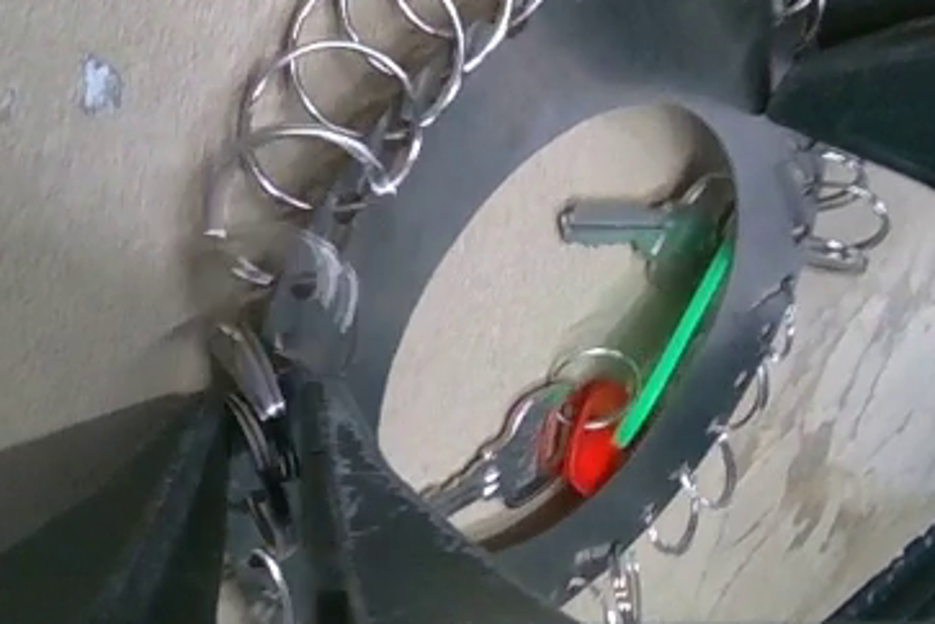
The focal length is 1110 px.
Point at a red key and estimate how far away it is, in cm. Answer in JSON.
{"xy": [598, 400], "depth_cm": 21.3}
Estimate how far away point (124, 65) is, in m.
0.125
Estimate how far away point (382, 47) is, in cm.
15.0
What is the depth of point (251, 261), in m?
0.147
